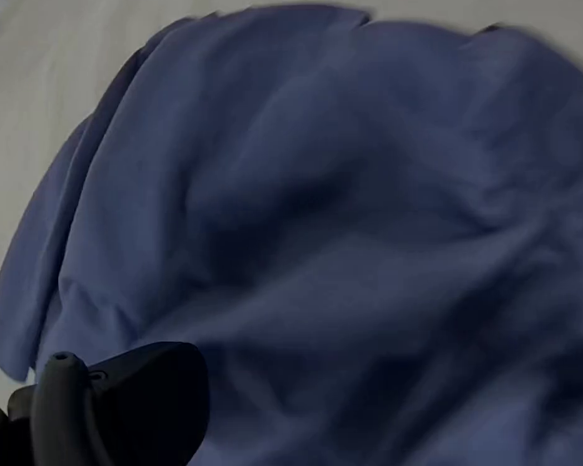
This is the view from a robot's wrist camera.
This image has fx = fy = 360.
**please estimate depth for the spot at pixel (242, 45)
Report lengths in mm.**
148 mm

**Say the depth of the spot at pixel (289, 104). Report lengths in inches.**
5.6 in

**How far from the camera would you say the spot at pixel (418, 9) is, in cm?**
17.7 cm

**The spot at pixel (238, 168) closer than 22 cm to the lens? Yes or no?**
Yes

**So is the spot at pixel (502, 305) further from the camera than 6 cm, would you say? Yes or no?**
Yes

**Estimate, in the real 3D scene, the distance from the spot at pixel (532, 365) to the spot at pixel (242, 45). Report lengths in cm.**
18.3 cm

